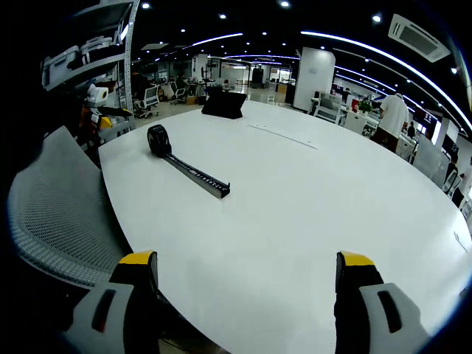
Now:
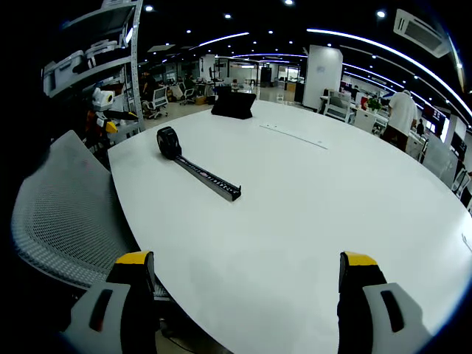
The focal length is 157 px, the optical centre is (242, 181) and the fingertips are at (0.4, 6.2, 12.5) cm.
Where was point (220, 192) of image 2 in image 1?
[210, 189]
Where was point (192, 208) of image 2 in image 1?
[181, 205]
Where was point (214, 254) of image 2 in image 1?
[205, 252]
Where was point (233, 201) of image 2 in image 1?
[222, 198]
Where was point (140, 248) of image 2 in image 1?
[131, 247]
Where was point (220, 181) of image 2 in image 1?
[209, 178]
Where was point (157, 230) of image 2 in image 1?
[148, 228]
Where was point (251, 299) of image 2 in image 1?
[245, 297]
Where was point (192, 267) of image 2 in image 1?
[185, 265]
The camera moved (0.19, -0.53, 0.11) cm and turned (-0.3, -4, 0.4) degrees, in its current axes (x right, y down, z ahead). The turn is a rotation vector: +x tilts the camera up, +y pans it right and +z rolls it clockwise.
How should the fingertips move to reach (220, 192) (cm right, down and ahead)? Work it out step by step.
In image 1: (210, 189)
Lens distortion: small
With the camera's turn undone = (210, 189) rotated by (0.3, 4, -0.4) degrees = (221, 188)
Disparity in y = 188 - 192 = -4 px, too small to triangulate
Depth by eye ≈ 30.6 cm
Right of the camera = (x - centre x) · depth / focal length = (220 - 242) · 30.6 / 157 = -4.3 cm
Down from the camera = (y - centre y) · depth / focal length = (192 - 181) · 30.6 / 157 = 2.1 cm
Offset = (right, down, depth) - fingertips = (-4.3, 2.1, 30.6) - (0.4, 6.2, 12.5) = (-4.7, -4.1, 18.1) cm
Between the fingers? no
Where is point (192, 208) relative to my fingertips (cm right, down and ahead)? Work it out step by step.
In image 1: (181, 205)
Lens distortion: small
With the camera's turn undone = (181, 205) rotated by (0.3, 4, -0.4) degrees = (194, 204)
Disparity in y = 204 - 208 = -4 px, too small to triangulate
Depth by eye ≈ 28.0 cm
Right of the camera ≈ -9.4 cm
Down from the camera ≈ 5.1 cm
Offset = (right, down, depth) - fingertips = (-9.4, 5.1, 28.0) - (0.4, 6.2, 12.5) = (-9.8, -1.1, 15.5) cm
Between the fingers? no
